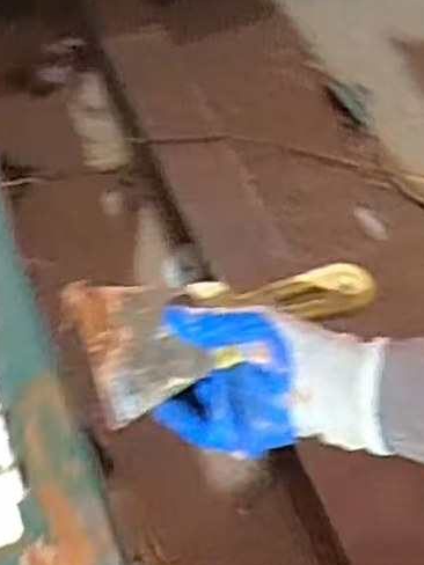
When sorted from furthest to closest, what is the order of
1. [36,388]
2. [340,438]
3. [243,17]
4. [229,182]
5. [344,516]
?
1. [243,17]
2. [229,182]
3. [344,516]
4. [36,388]
5. [340,438]

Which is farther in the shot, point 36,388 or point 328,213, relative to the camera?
point 328,213

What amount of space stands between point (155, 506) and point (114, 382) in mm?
787

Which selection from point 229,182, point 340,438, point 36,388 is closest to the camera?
point 340,438

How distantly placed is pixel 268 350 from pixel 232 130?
3.742 ft

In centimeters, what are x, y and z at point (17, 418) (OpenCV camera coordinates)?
(-13.9, 9.7, 63.3)

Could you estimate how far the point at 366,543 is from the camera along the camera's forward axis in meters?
1.334

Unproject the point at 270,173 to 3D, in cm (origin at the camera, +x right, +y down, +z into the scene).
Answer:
(11.3, -21.1, 167.5)

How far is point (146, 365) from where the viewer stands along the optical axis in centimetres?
57.9

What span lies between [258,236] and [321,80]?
371 millimetres

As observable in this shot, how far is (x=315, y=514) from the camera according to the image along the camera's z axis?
4.407 ft

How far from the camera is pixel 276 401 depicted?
54.9cm

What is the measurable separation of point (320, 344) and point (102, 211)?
1.165m

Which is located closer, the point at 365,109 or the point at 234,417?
the point at 234,417

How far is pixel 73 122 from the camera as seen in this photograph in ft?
5.596

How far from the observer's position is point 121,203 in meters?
1.654

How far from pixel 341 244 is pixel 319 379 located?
1.204m

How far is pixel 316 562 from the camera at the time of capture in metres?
1.324

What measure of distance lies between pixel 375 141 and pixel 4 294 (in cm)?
120.2

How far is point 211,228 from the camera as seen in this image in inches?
65.21

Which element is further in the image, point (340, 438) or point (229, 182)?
point (229, 182)

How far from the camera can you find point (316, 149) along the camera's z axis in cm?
169.3

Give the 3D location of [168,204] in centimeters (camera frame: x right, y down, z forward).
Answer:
(-8.2, -14.8, 163.8)
